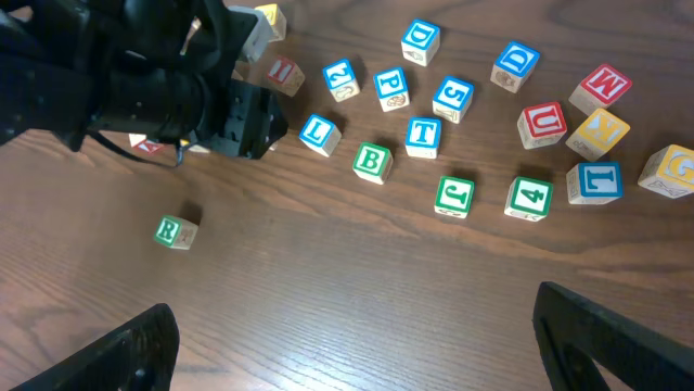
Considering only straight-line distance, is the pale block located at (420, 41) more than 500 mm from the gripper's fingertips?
Nope
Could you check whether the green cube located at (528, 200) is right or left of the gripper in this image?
Right
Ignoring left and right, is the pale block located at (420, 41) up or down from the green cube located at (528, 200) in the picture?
Up
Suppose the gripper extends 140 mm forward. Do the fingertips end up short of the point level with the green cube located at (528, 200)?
Yep
